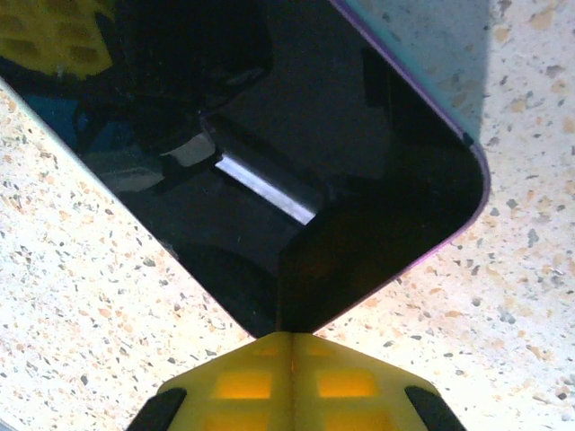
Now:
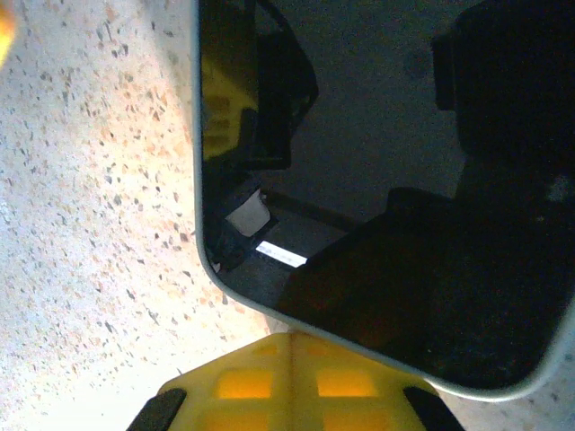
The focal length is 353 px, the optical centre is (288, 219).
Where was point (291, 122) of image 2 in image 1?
moved
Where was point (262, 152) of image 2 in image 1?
moved
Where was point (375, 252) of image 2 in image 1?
moved
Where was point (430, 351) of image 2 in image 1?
moved
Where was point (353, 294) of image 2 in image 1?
moved
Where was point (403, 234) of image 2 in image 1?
moved
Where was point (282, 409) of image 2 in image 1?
on the gripper
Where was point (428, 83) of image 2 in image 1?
moved
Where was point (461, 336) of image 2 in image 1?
moved
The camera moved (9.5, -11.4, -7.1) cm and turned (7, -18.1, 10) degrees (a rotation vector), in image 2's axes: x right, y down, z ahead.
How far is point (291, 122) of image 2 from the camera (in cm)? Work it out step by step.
Same point in image 1: it moved, so can't triangulate
Depth: about 7.2 cm
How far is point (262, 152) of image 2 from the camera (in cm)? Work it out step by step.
Same point in image 1: it moved, so can't triangulate
Depth: about 7.6 cm
